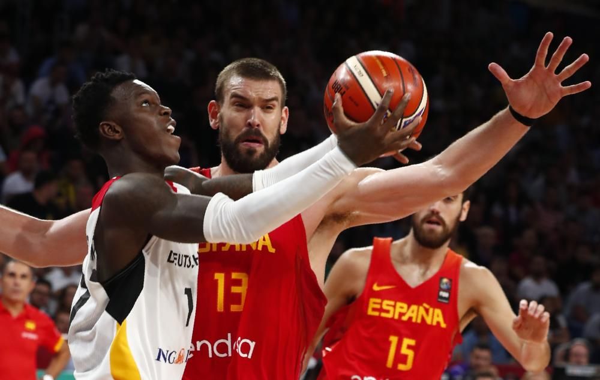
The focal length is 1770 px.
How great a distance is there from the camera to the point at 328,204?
7.57 meters

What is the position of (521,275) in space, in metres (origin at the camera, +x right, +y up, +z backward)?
(2.95, -1.14, -23.56)

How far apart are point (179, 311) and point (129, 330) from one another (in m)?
0.34

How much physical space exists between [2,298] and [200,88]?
24.0ft

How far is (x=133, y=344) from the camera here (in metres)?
5.93

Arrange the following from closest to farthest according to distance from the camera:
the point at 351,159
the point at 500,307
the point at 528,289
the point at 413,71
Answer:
the point at 351,159
the point at 413,71
the point at 500,307
the point at 528,289

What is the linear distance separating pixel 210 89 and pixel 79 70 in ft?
6.37

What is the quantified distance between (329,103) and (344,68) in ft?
0.55

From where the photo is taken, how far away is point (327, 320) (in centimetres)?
1098

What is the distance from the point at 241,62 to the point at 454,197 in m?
3.79

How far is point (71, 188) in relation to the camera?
18.3 meters

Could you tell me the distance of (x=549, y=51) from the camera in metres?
32.7

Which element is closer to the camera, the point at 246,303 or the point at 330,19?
the point at 246,303

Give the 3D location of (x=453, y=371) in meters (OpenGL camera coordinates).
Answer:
(1.37, -1.61, -15.78)

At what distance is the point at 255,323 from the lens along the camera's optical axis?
7.19m

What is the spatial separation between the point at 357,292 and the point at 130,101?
4.85 m

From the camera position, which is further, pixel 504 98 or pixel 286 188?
pixel 504 98

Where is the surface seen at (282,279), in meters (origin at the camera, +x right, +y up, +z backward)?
(-0.07, -0.37, -7.26)

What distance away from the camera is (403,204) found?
744 centimetres

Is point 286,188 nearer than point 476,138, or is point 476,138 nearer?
point 286,188

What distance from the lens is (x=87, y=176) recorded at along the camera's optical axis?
1884cm

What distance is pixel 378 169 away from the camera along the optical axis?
7781 mm

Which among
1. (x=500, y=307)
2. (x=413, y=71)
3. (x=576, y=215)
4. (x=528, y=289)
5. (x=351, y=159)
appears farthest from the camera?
(x=576, y=215)
